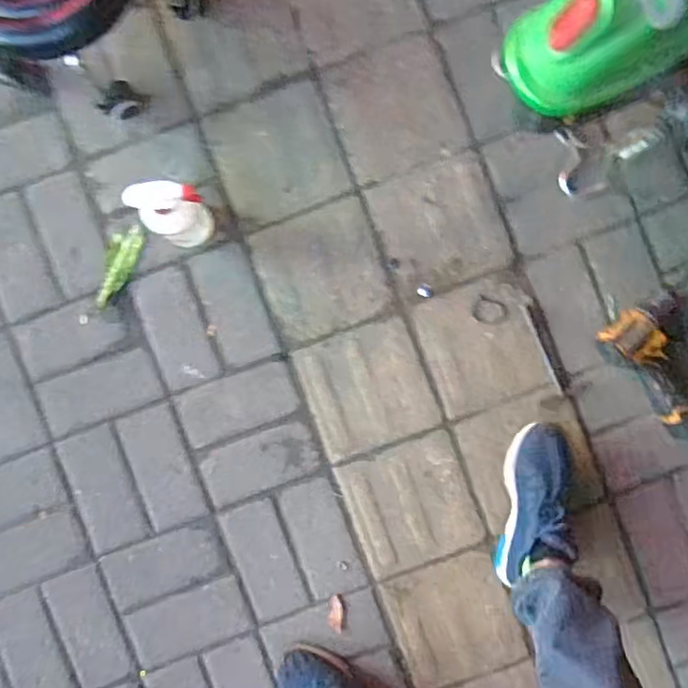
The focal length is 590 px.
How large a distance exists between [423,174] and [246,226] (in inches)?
11.52

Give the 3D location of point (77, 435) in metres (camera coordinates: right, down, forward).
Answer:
(-0.429, 0.147, 0.946)

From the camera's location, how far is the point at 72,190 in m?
0.925

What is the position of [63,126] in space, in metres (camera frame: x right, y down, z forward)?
(-0.466, -0.361, 0.975)

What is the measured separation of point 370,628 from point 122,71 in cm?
95.6

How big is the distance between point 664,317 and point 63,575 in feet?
3.373

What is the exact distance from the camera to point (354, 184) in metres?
0.937

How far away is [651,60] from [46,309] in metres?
0.889

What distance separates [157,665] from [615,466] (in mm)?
796

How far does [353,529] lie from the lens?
938 mm

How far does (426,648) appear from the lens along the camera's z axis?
936 mm

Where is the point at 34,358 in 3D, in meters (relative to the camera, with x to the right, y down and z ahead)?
(-0.496, 0.023, 0.940)

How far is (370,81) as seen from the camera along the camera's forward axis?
93.8 cm

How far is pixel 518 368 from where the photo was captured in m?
0.935

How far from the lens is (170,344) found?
0.946 meters

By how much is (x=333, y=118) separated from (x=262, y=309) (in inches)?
12.77

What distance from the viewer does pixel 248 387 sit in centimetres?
94.4

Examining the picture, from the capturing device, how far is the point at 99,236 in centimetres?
94.2
